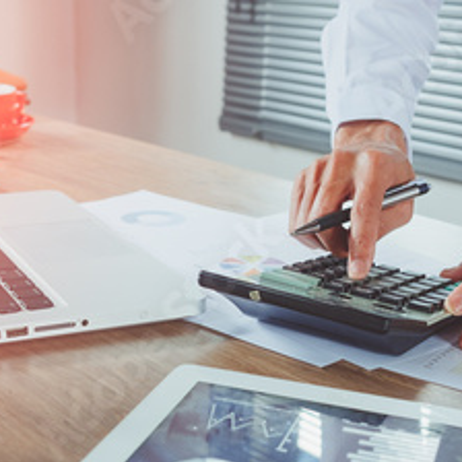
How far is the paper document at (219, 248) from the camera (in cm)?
91.7
